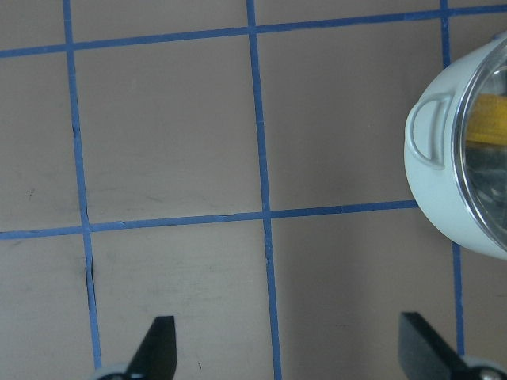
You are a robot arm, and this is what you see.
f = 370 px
> What left-right and up-down translation of the end effector aligns it with the lid, leaving depth alone, in inches? Positive means left and up.
-8.5, 4.1
> Which way to the pot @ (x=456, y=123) from the tool tip, left or right?
right
> The pot - up or down from the gripper axis in the wrist image?
up
> How far is the lid from me, looking through this camera, in inches?
14.5
